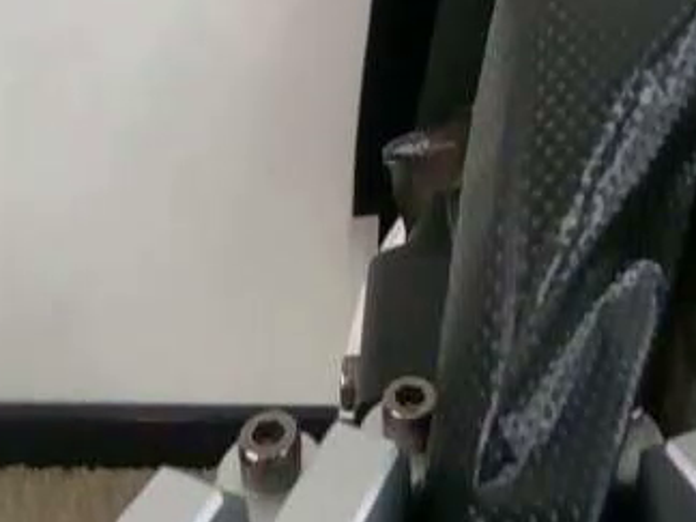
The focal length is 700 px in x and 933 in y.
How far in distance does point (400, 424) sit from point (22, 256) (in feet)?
1.35

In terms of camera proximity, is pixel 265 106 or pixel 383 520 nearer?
pixel 383 520

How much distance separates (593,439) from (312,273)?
0.41 m

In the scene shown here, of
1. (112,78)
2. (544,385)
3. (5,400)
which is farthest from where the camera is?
(5,400)

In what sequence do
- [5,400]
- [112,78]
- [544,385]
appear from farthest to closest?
[5,400] > [112,78] > [544,385]

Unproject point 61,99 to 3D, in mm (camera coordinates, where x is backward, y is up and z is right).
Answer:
(-402, 68, -159)

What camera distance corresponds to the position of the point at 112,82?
400 millimetres

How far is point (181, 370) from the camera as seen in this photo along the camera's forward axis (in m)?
0.52

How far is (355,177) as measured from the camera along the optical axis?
437 millimetres

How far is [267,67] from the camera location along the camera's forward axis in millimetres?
405

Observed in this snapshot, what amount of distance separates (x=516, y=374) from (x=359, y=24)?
0.34 metres

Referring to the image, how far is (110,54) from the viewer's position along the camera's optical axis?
0.39 meters

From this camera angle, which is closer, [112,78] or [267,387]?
[112,78]

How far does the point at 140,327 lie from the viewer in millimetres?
493

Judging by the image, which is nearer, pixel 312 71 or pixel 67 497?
pixel 312 71

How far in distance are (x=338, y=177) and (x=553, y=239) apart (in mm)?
368

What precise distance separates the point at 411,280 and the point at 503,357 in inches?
1.90

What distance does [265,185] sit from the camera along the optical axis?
0.45 metres

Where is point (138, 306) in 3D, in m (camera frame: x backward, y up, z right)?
(-0.484, -0.022, -0.139)

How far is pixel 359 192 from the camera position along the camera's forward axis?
43.4cm

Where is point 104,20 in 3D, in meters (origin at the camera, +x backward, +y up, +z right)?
(-0.382, 0.097, -0.129)

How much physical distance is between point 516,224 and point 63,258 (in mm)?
423

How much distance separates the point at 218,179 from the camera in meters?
0.44
